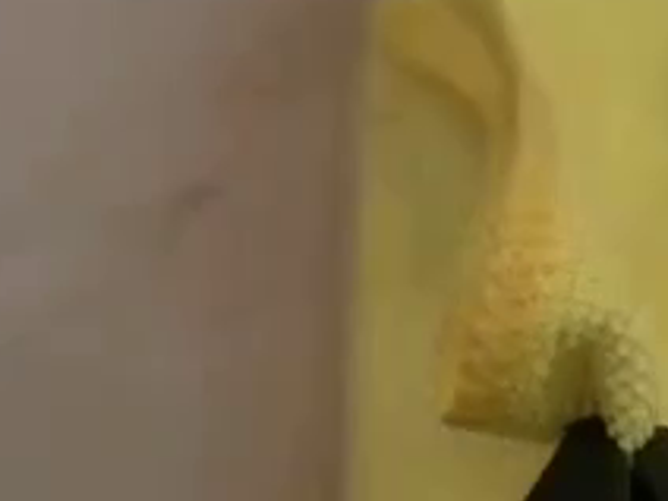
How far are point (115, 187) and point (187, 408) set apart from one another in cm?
3.7

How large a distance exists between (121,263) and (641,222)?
0.318ft

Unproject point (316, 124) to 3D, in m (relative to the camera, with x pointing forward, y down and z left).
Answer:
(0.185, -0.022, 0.002)

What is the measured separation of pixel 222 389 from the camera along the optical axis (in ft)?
0.562

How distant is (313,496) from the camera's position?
0.564ft

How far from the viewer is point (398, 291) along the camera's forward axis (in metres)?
0.181

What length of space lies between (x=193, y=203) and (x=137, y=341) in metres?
0.025

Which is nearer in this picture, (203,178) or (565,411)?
(565,411)

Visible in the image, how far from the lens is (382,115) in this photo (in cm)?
18.8

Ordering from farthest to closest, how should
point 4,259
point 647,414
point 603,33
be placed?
1. point 603,33
2. point 4,259
3. point 647,414

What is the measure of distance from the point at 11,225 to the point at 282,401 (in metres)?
0.050

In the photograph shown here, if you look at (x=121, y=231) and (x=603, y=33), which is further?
(x=603, y=33)

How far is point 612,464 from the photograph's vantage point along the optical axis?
3.59 inches

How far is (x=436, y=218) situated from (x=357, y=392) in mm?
34

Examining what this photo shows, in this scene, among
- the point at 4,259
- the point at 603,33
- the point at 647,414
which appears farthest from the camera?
the point at 603,33

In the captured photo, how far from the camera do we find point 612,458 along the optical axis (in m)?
0.093

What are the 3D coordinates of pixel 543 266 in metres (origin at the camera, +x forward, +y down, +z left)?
(0.110, 0.002, -0.023)

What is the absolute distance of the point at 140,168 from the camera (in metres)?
0.175

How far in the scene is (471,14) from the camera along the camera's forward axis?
18.7 cm

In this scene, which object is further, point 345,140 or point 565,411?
point 345,140

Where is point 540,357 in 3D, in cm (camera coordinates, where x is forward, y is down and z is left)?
(10.5, 1.1, -2.2)

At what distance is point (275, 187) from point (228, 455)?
46 millimetres

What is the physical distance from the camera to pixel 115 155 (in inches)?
6.86
